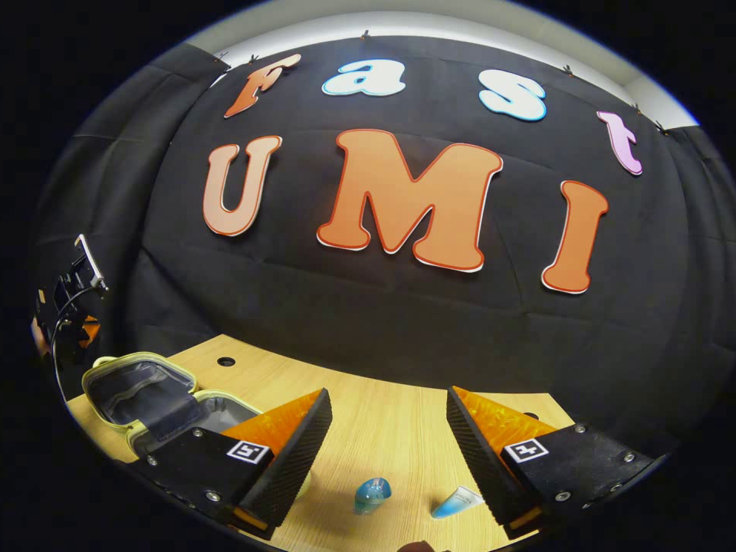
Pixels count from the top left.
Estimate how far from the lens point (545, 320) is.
45.2 cm
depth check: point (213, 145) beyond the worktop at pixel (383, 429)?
Yes
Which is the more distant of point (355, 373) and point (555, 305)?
Point (355, 373)
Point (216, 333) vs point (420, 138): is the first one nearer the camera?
No
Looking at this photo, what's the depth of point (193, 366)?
48.5 cm
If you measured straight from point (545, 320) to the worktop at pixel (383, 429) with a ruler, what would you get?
45.3 cm
